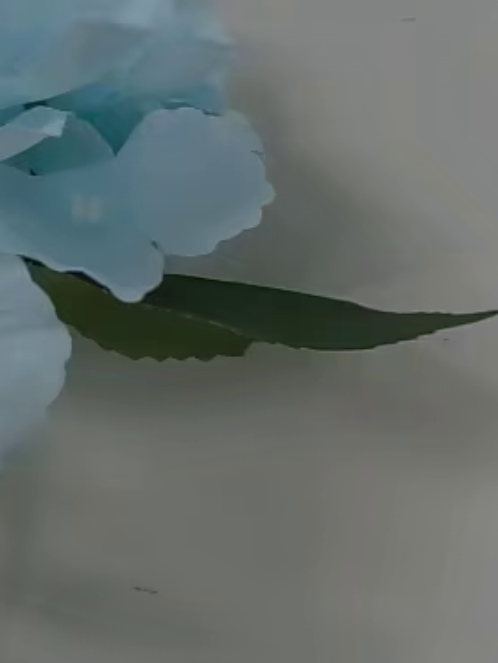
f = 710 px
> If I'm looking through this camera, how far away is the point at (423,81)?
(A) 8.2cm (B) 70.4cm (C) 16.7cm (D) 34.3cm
C
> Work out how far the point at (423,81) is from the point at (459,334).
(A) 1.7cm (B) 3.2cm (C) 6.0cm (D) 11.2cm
C
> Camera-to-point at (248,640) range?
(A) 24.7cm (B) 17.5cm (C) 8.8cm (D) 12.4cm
B
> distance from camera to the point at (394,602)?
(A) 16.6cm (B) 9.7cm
A
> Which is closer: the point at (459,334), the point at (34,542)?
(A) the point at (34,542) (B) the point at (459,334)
B
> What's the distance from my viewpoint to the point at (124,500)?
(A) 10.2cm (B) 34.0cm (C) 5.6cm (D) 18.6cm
D
